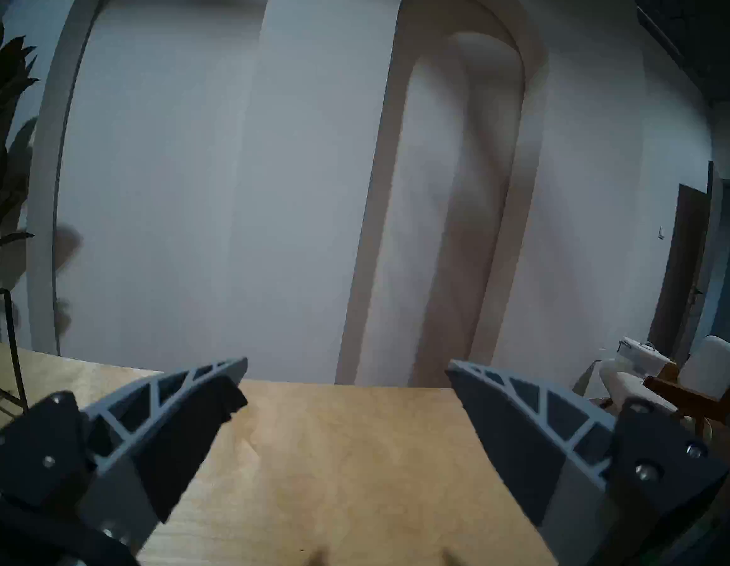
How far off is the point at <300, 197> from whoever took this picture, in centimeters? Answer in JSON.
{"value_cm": 112.9}
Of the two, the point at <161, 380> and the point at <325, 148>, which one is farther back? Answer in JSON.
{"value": "point at <325, 148>"}
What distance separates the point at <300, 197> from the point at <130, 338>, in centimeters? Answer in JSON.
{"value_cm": 99.8}
